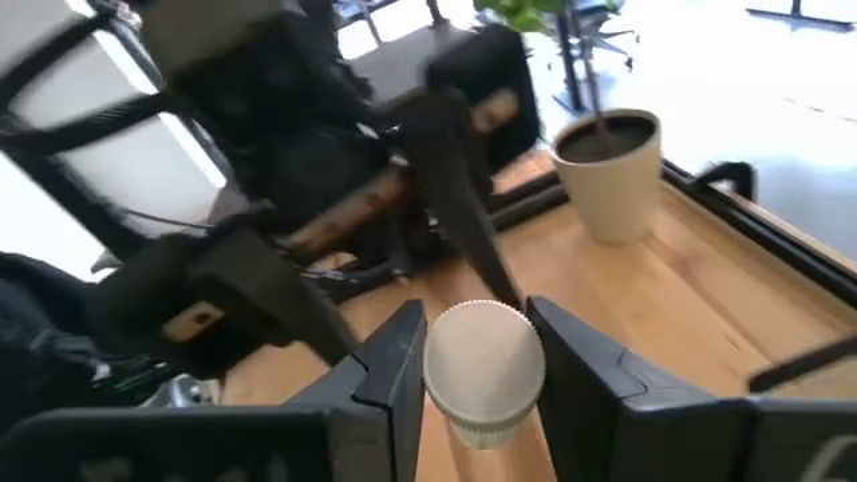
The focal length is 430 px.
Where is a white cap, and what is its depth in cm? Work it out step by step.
Location: (484, 362)
Opposite edges: (446, 312), (522, 419)
Span in pixels = sqrt((522 - 446)^2 + (419 - 312)^2) = 131 px
Actual span: about 2.6 cm
Distance = focal length * actual span / span in pixels = 430 * 2.6 / 131 = 8.5 cm
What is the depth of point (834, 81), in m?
2.080
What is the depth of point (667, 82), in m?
2.692
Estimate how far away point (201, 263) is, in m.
0.151
